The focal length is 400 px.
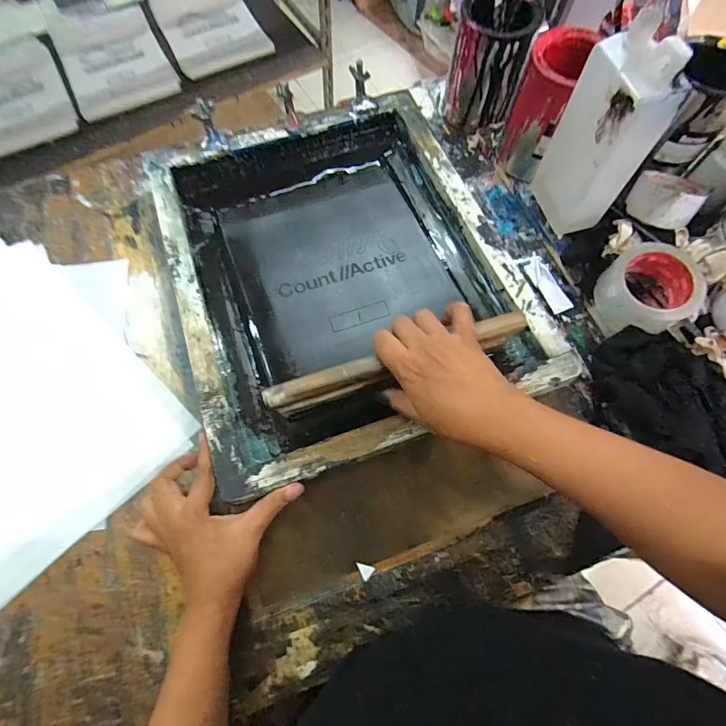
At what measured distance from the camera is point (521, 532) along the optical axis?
0.440 m

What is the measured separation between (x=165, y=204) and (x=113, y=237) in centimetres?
10.5

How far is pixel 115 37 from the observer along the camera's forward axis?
1268mm

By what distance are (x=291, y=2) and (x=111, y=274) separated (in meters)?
1.186

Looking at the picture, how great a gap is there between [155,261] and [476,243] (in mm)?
441

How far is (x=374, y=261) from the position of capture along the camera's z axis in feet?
1.788

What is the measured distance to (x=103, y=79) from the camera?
1228mm

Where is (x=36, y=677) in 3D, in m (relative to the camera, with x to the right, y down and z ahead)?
(-0.317, 0.306, 0.392)

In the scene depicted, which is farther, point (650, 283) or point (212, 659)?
point (650, 283)

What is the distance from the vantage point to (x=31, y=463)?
83.1 cm

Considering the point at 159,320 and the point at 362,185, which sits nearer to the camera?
the point at 159,320

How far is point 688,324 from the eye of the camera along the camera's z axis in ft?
1.632

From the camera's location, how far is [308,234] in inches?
22.25

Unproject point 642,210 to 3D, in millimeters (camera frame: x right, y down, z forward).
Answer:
(359, -195, 516)

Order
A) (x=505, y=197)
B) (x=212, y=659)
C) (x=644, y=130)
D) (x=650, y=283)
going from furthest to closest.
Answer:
(x=505, y=197) → (x=650, y=283) → (x=644, y=130) → (x=212, y=659)

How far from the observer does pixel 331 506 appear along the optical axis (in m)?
0.606

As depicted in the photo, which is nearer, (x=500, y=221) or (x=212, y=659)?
(x=212, y=659)

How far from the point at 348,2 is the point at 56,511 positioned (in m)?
2.633

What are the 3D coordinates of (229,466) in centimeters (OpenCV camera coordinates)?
(-13.6, 10.6, 41.1)

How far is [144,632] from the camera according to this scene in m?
0.406

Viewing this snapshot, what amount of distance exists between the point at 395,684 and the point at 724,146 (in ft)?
2.360

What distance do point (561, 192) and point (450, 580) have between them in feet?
1.609

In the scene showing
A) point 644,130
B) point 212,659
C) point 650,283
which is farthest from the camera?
point 650,283
